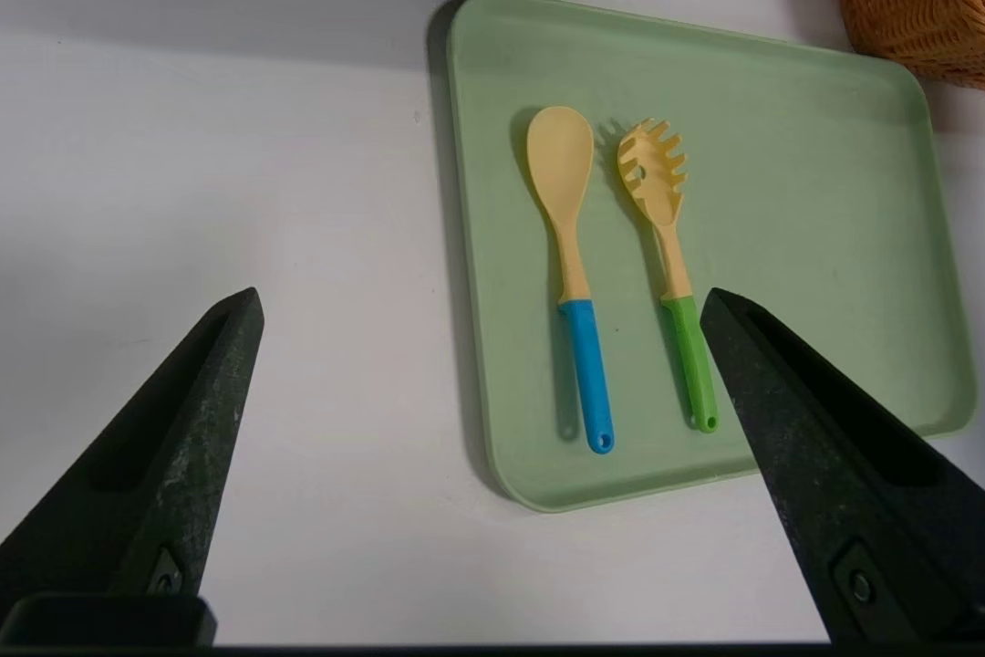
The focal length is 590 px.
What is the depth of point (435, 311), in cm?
28.7
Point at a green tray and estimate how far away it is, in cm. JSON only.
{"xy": [812, 220], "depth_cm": 38.3}
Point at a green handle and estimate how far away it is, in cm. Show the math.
Pixel: (681, 307)
Edges: (677, 298), (713, 430)
Size in the image = sqrt((713 - 677)^2 + (430 - 298)^2) = 137 px
Real size ≈ 7.7 cm
Distance from the camera = focal length * real size / size in the image = 590 * 7.7 / 137 = 33.2 cm
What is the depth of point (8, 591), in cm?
6.2
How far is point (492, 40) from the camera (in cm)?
31.6
